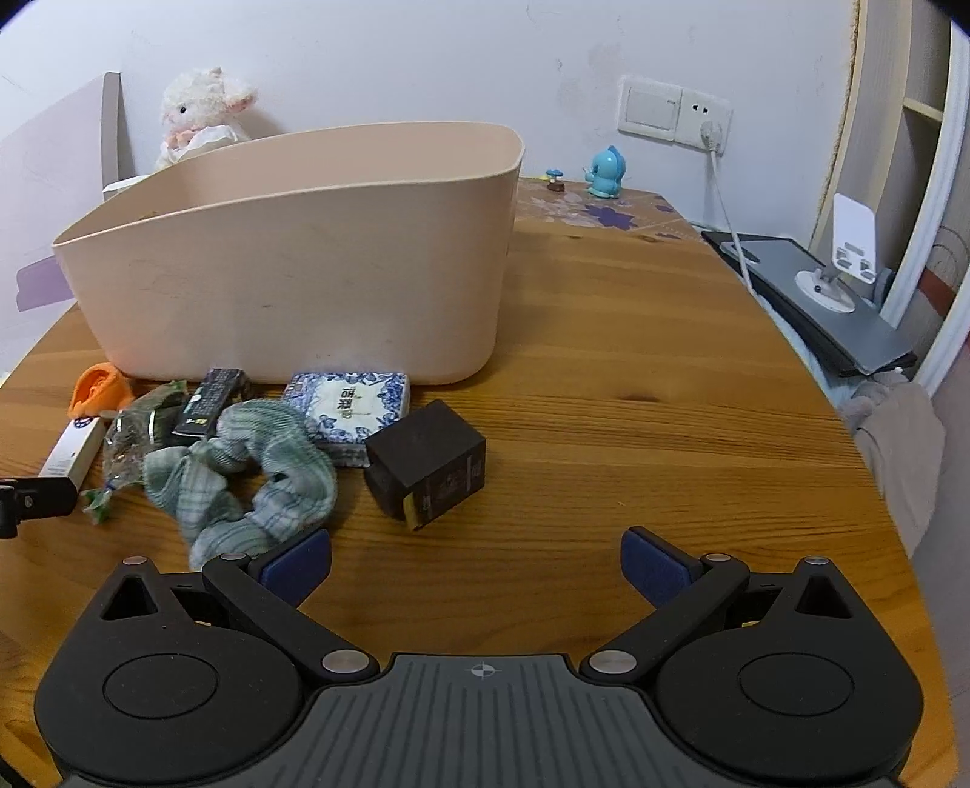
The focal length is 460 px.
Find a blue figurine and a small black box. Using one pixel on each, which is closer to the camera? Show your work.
Blue figurine: at (607, 171), depth ≈ 49.2 cm
Small black box: at (429, 458), depth ≈ 17.2 cm
Comparison: 17.2 < 49.2
Answer: small black box
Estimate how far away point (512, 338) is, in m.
0.283
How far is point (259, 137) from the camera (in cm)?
51.1
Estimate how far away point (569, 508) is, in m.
0.195
